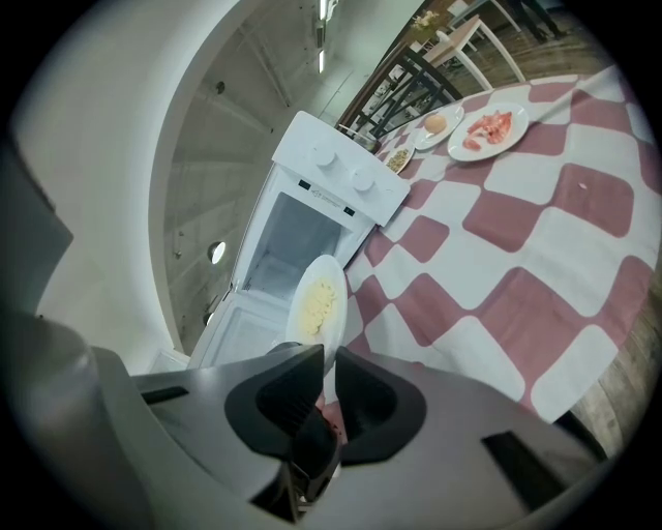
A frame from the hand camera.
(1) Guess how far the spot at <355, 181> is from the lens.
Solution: 23.6 cm
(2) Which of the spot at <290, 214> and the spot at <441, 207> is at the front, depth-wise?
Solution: the spot at <441, 207>
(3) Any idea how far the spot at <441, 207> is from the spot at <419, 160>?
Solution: 17.7 cm
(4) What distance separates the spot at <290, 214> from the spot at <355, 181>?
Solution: 33.7 cm
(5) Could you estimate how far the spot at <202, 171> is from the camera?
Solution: 205.6 cm
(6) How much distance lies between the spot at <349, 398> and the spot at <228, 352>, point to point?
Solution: 29.2 cm
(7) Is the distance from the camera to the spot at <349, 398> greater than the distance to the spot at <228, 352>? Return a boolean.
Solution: false
